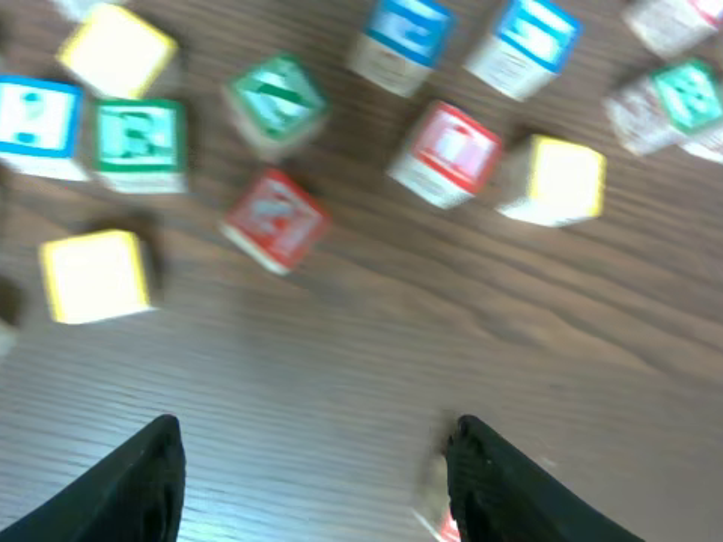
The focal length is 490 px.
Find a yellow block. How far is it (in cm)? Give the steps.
Pixel: (92, 268)
Edges: (86, 236), (102, 319)
Size in pixels = √((102 − 86)² + (319 − 236)²) = 85 px
True size ≈ 3.1 cm
Distance from the camera = focal length × true size / size in pixels = 490 × 3.1 / 85 = 17.9 cm
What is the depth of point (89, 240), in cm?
18.1
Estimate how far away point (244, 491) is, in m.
0.211
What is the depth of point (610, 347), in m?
0.245
